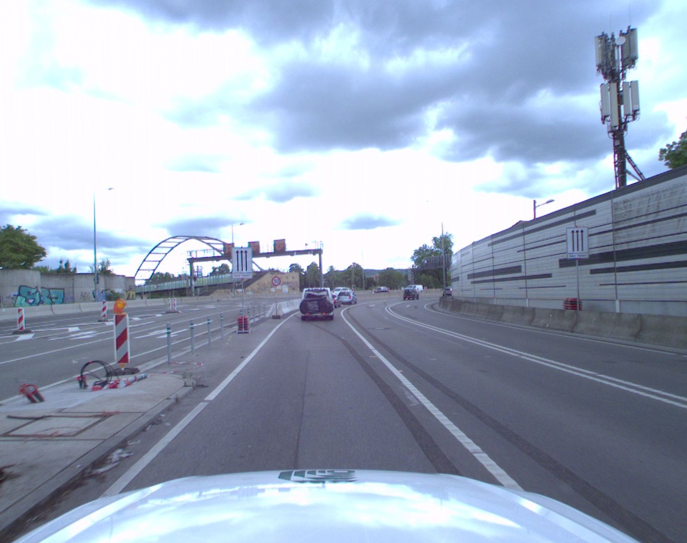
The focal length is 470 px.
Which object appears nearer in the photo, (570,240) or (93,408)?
(93,408)

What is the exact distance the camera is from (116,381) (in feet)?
25.7

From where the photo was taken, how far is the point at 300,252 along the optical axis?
57.3m

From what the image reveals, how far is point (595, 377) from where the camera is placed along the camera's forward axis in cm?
868

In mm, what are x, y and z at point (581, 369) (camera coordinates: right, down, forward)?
(4682, 1950, 9659)

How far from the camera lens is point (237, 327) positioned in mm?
22931

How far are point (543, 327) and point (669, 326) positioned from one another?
6.90 metres

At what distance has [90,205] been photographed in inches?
1663

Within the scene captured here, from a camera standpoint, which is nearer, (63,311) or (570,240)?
(570,240)

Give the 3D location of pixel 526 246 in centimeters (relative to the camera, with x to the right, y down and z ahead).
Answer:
(946, -124, 2549)

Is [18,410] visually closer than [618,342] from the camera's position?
Yes

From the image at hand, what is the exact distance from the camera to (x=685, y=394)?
7.31 m

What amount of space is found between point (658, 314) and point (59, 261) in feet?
176

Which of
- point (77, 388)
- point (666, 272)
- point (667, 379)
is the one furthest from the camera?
point (666, 272)

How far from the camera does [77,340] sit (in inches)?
689

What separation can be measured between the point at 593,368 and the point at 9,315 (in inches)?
1410

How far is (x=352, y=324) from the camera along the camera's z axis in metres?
24.3

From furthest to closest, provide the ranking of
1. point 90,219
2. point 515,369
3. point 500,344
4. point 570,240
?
point 90,219, point 570,240, point 500,344, point 515,369

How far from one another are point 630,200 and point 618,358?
8297mm

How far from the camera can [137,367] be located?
1038cm

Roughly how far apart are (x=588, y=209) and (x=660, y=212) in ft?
13.0

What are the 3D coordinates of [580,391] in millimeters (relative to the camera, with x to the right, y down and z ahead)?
(3625, 1850, 7470)

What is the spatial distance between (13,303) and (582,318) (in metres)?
42.1
